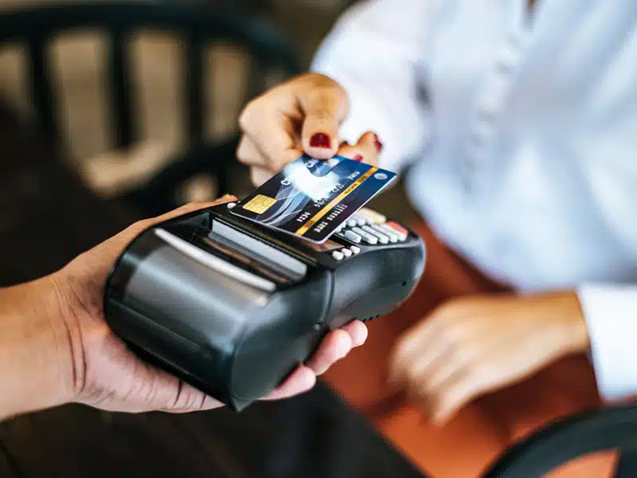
From the credit card at (313, 196) to the card payment terminal at (252, 294) it is 3.7 inches.
The object referred to as the credit card at (313, 196) is roughly 3.6 inches long.
The width of the card payment terminal is 3.8 inches.
